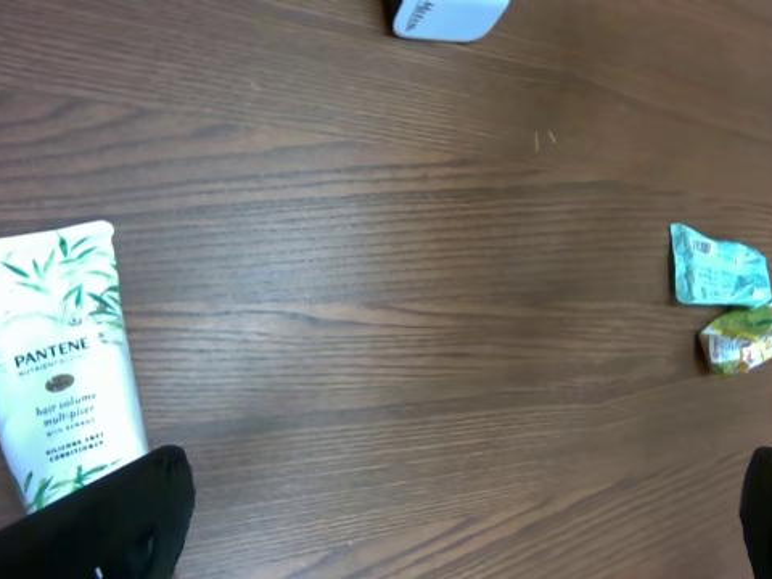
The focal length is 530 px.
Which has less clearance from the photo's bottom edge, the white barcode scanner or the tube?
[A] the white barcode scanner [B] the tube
B

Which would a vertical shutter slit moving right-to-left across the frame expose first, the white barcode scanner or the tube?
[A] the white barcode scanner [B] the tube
A

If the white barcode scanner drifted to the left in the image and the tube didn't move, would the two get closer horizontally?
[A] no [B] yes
B

